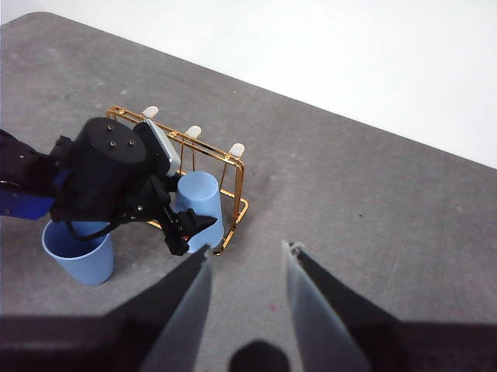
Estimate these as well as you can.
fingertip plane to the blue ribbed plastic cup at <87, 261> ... 28.5 centimetres
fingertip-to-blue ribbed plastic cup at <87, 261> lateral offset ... left 21.7 centimetres
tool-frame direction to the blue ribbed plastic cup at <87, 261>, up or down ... down
